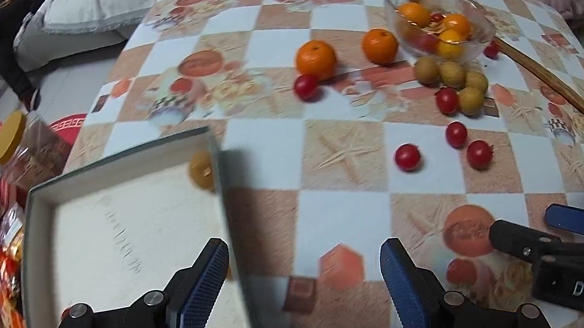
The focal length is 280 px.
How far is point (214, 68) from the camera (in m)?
0.265
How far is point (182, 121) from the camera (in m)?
0.237
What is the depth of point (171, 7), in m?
0.338
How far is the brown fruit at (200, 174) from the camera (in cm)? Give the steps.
Real size ≈ 2.9 cm
Endpoints: (197, 150), (203, 190)
Size in the image = √((203 − 197)² + (190 − 150)²) = 40 px
Depth = focal length × real size ÷ size in the image = 280 × 2.9 ÷ 40 = 20.3 cm
